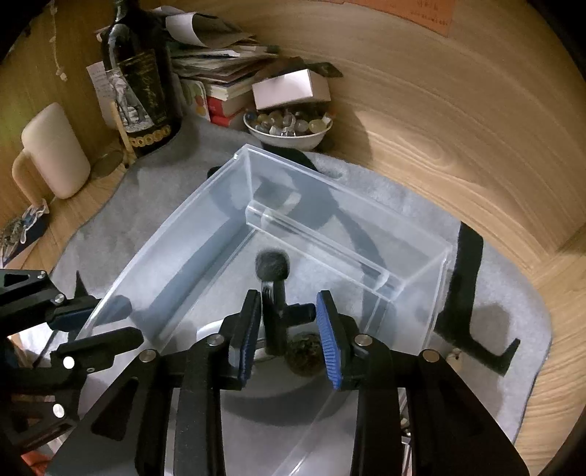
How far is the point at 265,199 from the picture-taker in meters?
0.186

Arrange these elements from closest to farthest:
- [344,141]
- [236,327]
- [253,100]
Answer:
1. [236,327]
2. [253,100]
3. [344,141]

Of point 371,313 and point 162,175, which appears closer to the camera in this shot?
point 371,313

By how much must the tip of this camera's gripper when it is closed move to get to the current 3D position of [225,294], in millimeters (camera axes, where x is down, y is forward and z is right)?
(4, 44, -50)

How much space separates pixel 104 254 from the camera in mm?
181

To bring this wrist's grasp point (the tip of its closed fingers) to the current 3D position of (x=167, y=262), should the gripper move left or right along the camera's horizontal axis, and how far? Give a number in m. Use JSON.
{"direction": "left", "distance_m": 0.079}

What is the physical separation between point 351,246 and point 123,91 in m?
0.273

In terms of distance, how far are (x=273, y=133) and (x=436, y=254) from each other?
19.7cm

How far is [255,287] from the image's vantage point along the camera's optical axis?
0.177 meters

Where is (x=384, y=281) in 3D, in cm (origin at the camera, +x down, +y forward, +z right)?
(3.1, 17.2, 8.0)

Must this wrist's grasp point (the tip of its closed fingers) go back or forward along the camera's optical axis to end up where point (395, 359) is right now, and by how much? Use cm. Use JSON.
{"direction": "back", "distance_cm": 6.1}

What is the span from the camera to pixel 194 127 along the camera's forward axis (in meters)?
0.242

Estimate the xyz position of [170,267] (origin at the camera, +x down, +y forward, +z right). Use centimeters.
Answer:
(1.6, 13.8, -7.9)

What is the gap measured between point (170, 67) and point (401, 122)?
28.4cm

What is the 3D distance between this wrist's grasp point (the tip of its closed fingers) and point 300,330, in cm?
4.3

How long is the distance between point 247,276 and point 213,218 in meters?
0.055

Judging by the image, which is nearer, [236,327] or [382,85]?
[236,327]

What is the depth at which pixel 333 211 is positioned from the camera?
0.155 metres

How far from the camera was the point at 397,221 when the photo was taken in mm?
129

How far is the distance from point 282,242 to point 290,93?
0.524ft

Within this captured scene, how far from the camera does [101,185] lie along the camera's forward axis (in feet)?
0.808

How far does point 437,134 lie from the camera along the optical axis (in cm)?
20.7

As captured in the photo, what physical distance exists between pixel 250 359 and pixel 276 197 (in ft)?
0.417

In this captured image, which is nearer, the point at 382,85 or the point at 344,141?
the point at 382,85

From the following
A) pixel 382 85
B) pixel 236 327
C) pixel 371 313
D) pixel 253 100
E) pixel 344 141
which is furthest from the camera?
pixel 344 141

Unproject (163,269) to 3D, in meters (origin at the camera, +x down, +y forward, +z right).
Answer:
(0.017, 0.132, -0.081)

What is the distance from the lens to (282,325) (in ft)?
0.382
